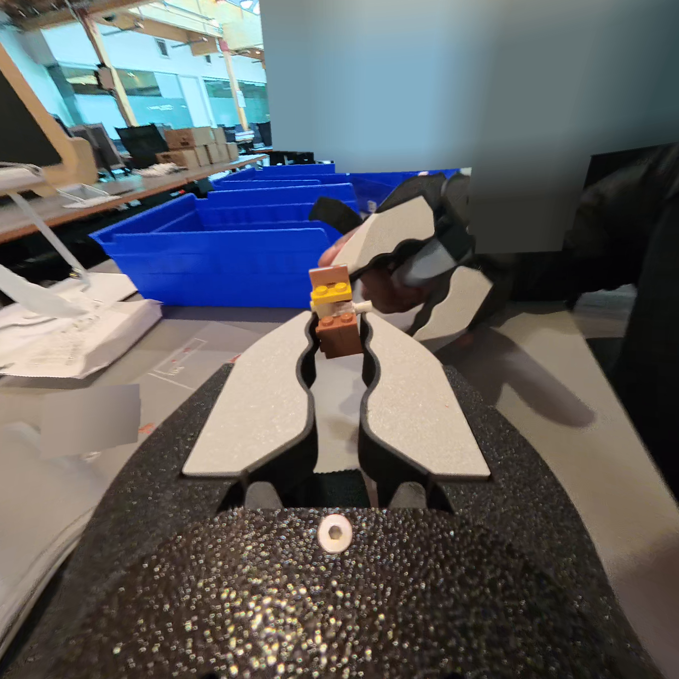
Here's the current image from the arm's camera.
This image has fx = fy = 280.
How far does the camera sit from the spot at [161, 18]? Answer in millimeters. 4924 millimeters
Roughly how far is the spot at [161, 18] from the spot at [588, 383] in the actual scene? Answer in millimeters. 7994 millimeters
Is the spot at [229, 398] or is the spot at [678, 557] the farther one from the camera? the spot at [678, 557]
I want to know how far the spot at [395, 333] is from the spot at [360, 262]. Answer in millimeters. 57 millimeters
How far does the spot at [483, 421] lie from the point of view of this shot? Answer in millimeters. 74 millimeters
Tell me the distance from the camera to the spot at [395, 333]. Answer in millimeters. 109 millimeters
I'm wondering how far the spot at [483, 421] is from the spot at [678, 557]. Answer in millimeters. 172 millimeters
